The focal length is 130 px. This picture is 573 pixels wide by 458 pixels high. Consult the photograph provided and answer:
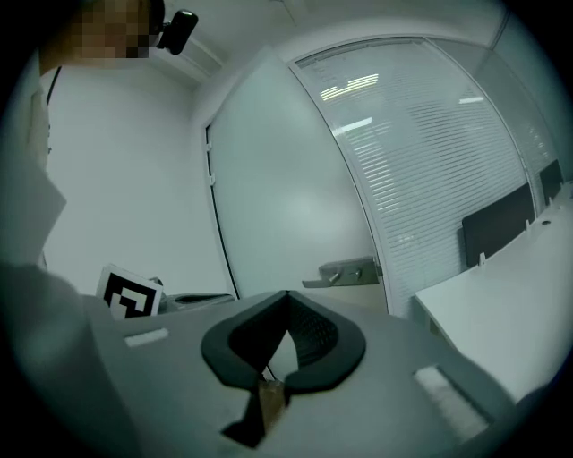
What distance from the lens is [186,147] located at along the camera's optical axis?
0.911 m

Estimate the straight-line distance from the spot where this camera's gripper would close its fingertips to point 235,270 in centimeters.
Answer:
83.4

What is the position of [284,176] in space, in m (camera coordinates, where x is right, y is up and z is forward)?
(-0.019, 0.256, 0.674)

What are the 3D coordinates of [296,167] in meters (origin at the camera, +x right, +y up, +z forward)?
(0.044, 0.293, 0.645)

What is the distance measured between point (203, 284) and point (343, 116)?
1222mm

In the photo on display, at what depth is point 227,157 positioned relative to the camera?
2.736 feet

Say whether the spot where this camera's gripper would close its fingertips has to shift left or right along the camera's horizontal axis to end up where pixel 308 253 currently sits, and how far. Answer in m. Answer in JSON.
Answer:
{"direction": "right", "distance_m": 0.105}

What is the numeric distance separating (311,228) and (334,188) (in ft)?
0.701

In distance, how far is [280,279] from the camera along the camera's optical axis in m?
0.700

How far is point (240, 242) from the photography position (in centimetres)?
80.1

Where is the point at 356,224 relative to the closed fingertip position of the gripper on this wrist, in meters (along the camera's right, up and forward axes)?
(0.304, 0.062, 0.440)

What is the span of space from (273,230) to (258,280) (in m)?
0.319

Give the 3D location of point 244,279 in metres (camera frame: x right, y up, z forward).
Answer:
(-0.271, -0.337, 0.798)

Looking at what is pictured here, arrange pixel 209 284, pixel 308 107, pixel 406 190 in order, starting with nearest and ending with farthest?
pixel 406 190 → pixel 308 107 → pixel 209 284

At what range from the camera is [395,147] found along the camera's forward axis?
1.462 feet

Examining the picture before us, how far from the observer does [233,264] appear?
0.834 meters

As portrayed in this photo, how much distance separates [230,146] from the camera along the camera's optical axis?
0.824 metres

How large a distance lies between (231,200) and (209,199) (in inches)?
8.71

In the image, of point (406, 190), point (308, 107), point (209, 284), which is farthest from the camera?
point (209, 284)

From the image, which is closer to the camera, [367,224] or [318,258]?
[367,224]

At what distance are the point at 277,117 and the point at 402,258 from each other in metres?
0.980

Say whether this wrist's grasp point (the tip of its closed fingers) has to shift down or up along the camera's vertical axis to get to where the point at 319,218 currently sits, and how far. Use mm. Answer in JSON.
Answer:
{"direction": "up", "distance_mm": 87}

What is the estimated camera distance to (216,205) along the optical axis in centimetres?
88.2

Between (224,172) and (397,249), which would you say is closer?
(397,249)

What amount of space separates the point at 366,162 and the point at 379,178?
0.088 metres

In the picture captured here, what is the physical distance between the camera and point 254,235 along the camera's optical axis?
0.756 m

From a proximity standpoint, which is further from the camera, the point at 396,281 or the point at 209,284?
the point at 209,284
